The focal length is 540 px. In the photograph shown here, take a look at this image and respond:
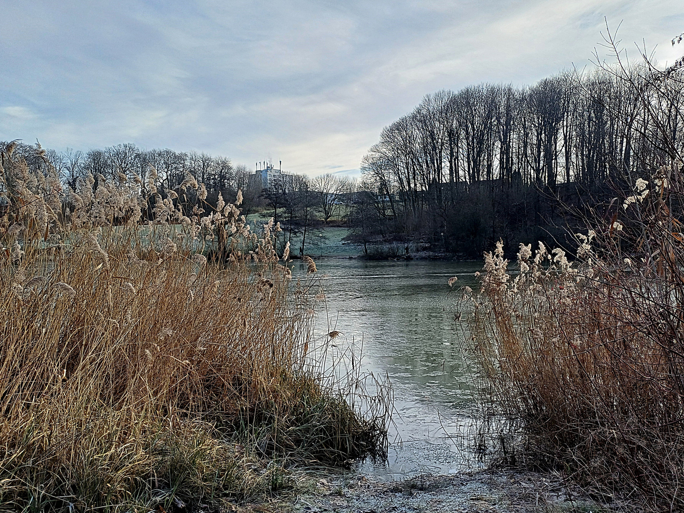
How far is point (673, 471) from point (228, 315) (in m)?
3.37

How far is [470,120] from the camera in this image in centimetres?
4512

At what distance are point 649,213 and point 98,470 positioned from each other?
2.91m

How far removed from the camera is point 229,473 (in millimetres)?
2979

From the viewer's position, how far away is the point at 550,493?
9.67 ft

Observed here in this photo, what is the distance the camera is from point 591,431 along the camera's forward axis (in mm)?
2924

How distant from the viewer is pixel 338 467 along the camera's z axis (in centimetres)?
369

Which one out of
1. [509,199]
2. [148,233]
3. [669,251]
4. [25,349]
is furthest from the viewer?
[509,199]

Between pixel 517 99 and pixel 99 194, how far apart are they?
44.3 m

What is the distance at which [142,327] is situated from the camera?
3.72 meters

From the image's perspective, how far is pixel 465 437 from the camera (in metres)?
4.17

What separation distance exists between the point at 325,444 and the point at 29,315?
6.96ft

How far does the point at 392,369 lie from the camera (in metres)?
6.26

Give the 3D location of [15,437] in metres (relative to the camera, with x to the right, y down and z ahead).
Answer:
(-1.61, 0.89, 2.68)

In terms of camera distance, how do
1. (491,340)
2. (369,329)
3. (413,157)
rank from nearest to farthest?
(491,340)
(369,329)
(413,157)

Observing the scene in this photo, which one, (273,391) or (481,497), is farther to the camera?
(273,391)

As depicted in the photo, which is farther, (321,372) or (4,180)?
(321,372)

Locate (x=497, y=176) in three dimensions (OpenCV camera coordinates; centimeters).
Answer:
(1306, -668, 4479)

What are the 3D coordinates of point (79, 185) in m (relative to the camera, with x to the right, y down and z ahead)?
(-2.26, -0.61, 4.66)

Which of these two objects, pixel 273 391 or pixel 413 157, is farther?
pixel 413 157

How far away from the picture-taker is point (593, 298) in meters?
3.60

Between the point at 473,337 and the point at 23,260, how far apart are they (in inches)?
145

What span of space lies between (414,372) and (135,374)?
3509mm
